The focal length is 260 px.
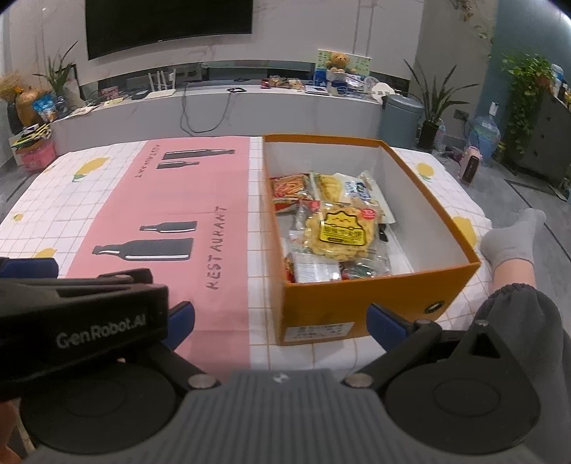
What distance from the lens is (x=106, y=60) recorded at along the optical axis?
4.174 ft

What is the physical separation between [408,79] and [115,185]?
6.511 ft

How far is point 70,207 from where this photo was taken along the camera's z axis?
16.79 inches

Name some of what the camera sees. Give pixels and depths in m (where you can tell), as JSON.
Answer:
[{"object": "open orange box", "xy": [378, 303]}, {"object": "round yellow packet", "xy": [340, 232], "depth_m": 0.314}, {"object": "white packet", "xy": [314, 268], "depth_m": 0.308}, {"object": "grey sock", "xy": [514, 239]}]

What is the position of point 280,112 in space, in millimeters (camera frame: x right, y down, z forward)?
(-8, -788, 1502)

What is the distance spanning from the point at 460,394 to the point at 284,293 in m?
0.162

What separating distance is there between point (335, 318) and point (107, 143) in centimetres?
193.5

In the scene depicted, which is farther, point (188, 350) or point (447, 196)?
point (447, 196)

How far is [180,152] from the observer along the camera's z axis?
58.1 cm

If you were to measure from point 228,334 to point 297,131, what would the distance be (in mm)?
1548

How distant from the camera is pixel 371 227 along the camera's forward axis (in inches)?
12.55

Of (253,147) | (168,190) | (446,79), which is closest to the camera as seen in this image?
(168,190)

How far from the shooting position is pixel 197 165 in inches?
21.15

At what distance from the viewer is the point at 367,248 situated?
30.4 centimetres

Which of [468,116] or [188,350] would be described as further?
[468,116]

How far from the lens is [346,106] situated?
1480mm

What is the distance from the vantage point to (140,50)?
4.229 feet

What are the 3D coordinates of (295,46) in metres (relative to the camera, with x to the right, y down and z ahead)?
(0.091, -1.272, 1.406)
